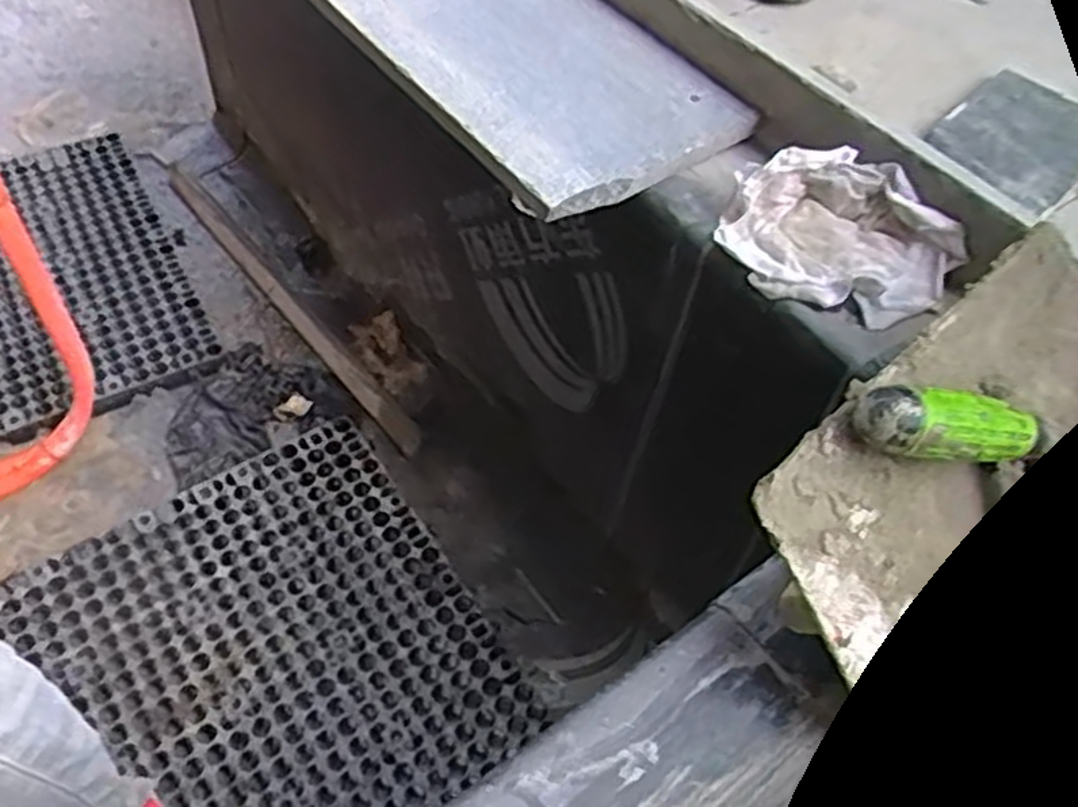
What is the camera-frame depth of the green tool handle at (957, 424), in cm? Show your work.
Edges: (849, 418), (1042, 431)
Physical size across the view ≈ 8.8 cm
Apparent size = √((1042 − 849)² + (431 − 418)²) = 193 px
Focal length ≈ 910 px
Depth = focal length × physical size ÷ apparent size = 910 × 8.8 ÷ 193 = 41.5 cm
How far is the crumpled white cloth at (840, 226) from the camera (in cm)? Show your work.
Edges: (713, 237), (964, 237)
Physical size across the view ≈ 17.3 cm
Apparent size = 964 − 713 = 251 px
Depth = focal length × physical size ÷ apparent size = 910 × 17.3 ÷ 251 = 62.7 cm
